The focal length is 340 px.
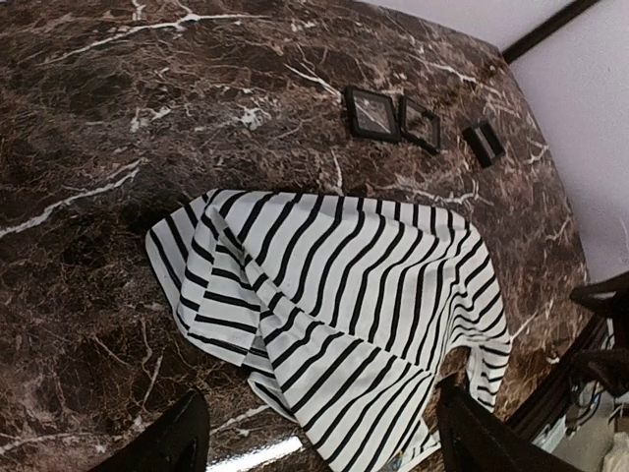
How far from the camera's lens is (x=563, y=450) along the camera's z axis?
42.4cm

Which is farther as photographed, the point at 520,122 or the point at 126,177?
the point at 520,122

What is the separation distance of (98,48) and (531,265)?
677 mm

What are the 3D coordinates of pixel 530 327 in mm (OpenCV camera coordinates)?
(346, 150, 442)

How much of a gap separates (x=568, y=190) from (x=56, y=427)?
101.6 cm

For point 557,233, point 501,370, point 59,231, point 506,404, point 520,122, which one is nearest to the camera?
point 59,231

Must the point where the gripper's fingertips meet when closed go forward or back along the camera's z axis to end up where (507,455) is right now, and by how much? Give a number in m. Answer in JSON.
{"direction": "back", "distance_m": 0.039}

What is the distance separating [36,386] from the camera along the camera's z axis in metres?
0.186

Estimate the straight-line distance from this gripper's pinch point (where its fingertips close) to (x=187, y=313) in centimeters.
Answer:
17.5

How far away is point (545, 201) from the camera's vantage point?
561 mm

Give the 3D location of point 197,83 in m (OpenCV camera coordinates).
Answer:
(-0.119, -0.156, 0.314)

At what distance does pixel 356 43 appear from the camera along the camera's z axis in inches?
17.07

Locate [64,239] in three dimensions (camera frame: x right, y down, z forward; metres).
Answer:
(-0.204, 0.005, 0.227)

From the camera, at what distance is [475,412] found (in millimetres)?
73

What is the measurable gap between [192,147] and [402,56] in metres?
0.370

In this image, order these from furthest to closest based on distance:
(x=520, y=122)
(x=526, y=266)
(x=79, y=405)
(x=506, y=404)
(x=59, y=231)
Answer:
(x=520, y=122)
(x=526, y=266)
(x=506, y=404)
(x=59, y=231)
(x=79, y=405)

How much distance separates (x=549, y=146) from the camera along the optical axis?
69.7 cm

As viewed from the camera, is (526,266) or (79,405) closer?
(79,405)

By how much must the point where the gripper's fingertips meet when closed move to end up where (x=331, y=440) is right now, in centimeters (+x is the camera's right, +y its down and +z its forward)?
(1.5, 11.8, 15.2)

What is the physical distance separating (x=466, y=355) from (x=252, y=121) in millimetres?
367

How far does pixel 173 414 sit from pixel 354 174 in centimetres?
31.9

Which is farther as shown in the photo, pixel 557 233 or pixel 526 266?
pixel 557 233

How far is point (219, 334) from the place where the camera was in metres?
0.248

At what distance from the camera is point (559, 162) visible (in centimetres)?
68.3

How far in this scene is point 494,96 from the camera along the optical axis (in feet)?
1.898

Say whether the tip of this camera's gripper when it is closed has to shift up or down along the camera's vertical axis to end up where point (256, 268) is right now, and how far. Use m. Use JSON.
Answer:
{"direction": "up", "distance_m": 0.026}

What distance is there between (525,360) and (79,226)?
588 millimetres
